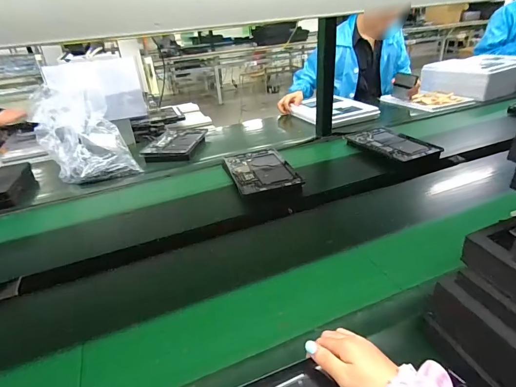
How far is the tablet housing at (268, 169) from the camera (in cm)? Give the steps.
Endpoints: (223, 160), (303, 183)
Actual size ~ 23.9 cm
Size in the image = sqrt((303 - 223)**2 + (183 - 160)**2) = 83 px
Focal length ~ 320 px
Distance = focal length * actual size / size in the image = 320 * 23.9 / 83 = 92.1 cm
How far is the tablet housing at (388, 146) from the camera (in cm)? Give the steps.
Endpoints: (354, 133), (435, 160)
Actual size ~ 27.3 cm
Size in the image = sqrt((435 - 354)**2 + (160 - 133)**2) = 85 px
Distance = focal length * actual size / size in the image = 320 * 27.3 / 85 = 102.8 cm
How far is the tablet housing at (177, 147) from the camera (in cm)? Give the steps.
Endpoints: (140, 154), (207, 130)
Actual size ~ 26.2 cm
Size in the image = sqrt((207 - 140)**2 + (154 - 130)**2) = 71 px
Distance = focal length * actual size / size in the image = 320 * 26.2 / 71 = 118.1 cm
